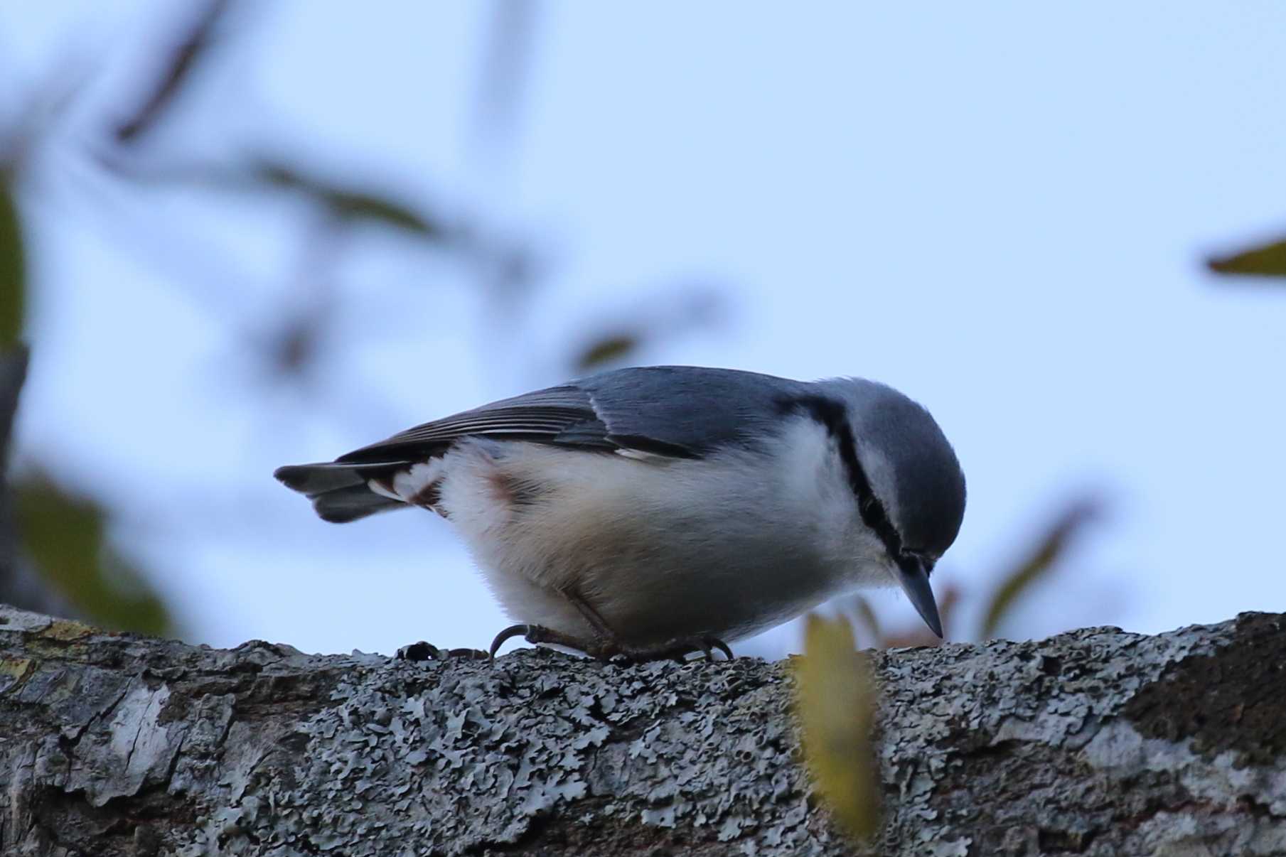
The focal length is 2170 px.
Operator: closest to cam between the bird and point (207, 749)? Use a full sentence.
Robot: Of the bird and point (207, 749), the lower depth value goes to point (207, 749).
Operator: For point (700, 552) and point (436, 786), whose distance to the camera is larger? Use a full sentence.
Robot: Between point (700, 552) and point (436, 786), the greater distance from the camera belongs to point (700, 552).
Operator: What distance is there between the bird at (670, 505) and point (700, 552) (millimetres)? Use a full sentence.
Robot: Measured point to point, the bird at (670, 505) and point (700, 552) are 10 millimetres apart.
